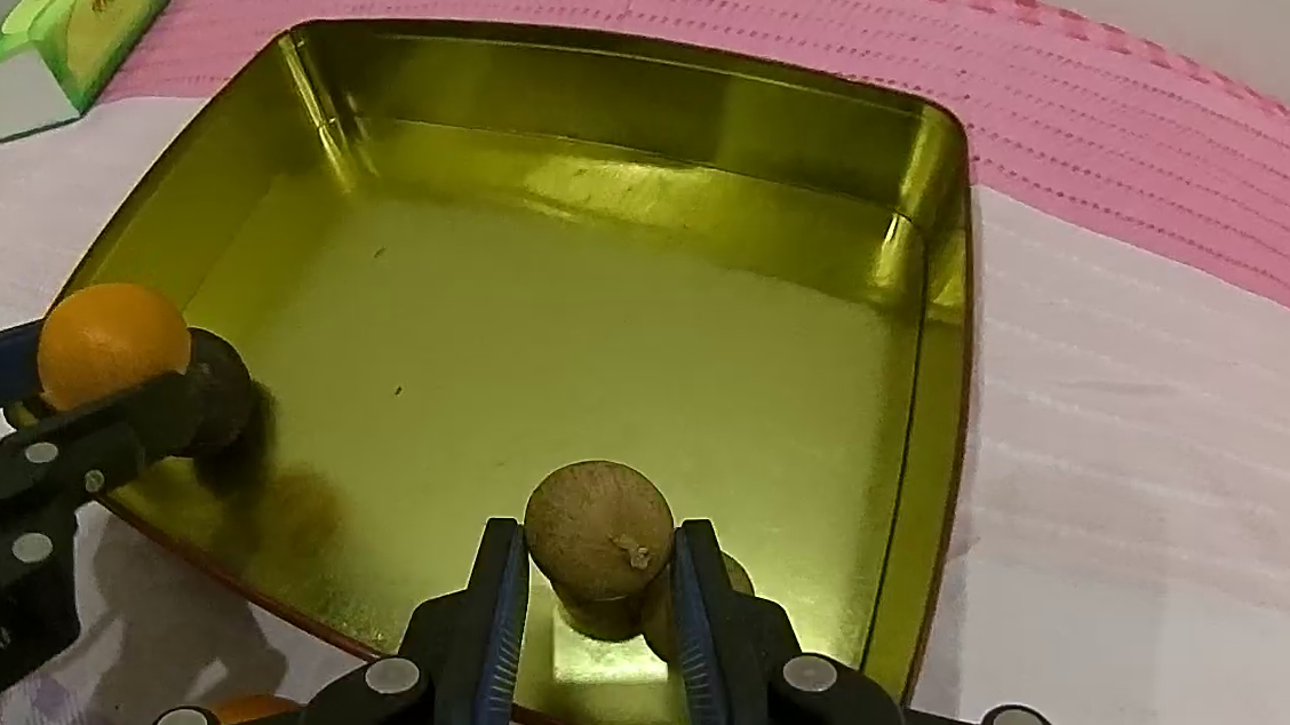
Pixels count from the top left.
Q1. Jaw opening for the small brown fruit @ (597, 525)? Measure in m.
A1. Approximately 0.025m.

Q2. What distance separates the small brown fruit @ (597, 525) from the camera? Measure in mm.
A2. Close to 112mm.

